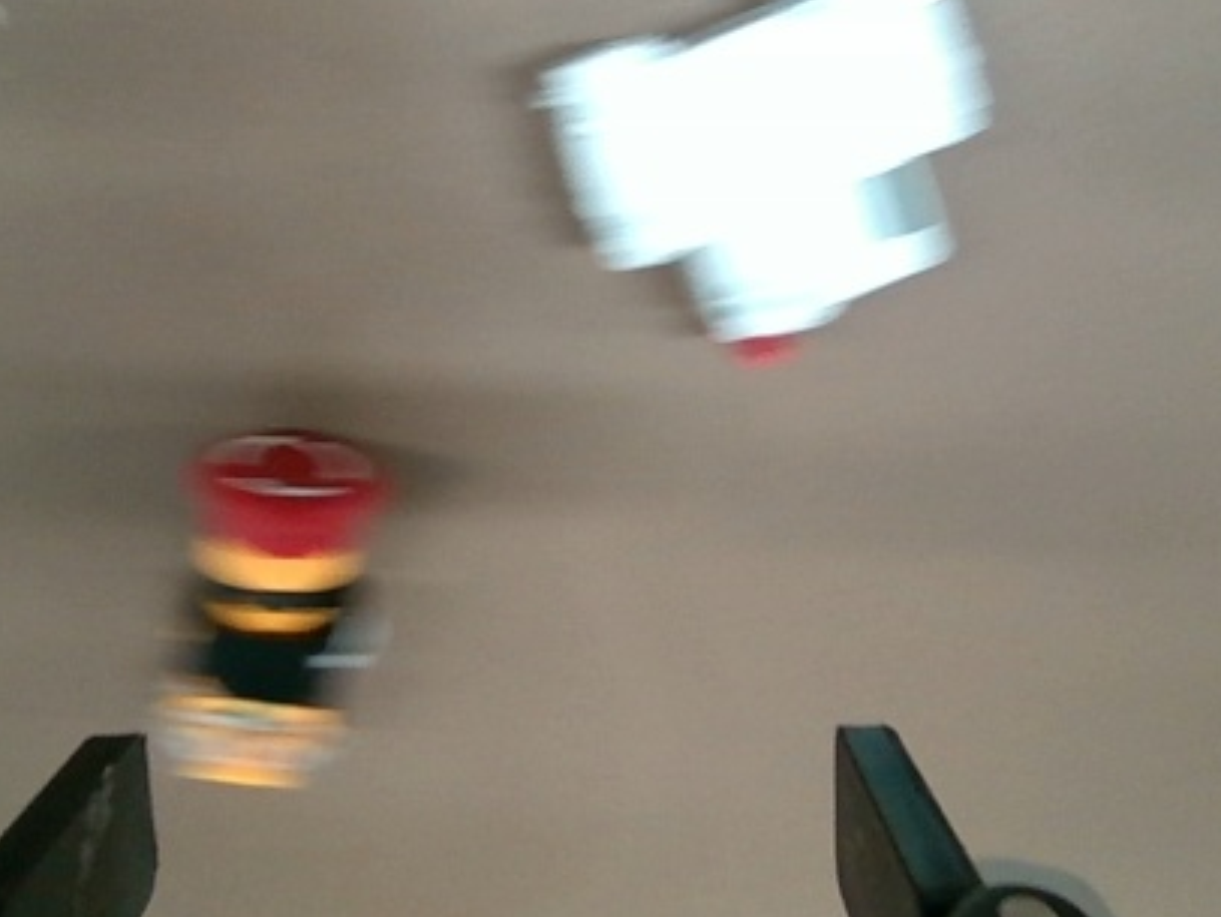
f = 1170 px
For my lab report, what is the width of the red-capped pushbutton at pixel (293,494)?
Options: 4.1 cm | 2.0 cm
4.1 cm
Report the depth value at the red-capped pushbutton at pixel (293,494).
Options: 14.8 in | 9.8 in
9.8 in
